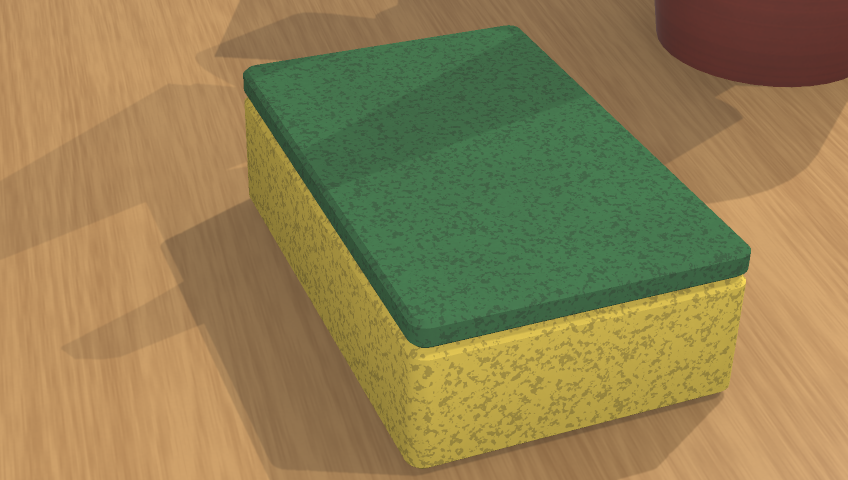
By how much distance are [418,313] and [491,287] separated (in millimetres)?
16

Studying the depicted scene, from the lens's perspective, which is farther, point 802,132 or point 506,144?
point 802,132

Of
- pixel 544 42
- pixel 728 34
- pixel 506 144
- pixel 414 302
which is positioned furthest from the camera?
pixel 544 42

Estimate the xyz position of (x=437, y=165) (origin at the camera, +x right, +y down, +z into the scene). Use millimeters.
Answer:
(3, -15, 309)

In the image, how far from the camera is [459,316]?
0.265 meters

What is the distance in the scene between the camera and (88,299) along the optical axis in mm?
327

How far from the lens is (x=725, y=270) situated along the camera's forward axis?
0.284 meters

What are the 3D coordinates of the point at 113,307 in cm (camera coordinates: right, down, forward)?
(-6.7, 1.4, 32.5)

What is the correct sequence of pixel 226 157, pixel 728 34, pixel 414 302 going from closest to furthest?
pixel 414 302 → pixel 226 157 → pixel 728 34

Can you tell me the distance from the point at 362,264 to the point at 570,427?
0.051 m

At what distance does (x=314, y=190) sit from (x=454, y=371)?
5.5 centimetres

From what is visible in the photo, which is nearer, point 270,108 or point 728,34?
point 270,108

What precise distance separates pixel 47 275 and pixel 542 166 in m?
0.113

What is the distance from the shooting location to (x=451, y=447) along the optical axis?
0.280 metres

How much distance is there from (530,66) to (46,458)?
14.0 centimetres

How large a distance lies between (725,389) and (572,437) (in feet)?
0.112

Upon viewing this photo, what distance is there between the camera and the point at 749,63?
0.415 metres

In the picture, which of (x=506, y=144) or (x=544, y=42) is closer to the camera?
(x=506, y=144)

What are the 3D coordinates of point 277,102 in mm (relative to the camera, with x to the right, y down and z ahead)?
(-32, -30, 330)

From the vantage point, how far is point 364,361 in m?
0.295

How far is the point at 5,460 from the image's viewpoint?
0.283m

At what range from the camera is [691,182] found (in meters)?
0.374

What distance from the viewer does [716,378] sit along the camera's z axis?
0.981 ft
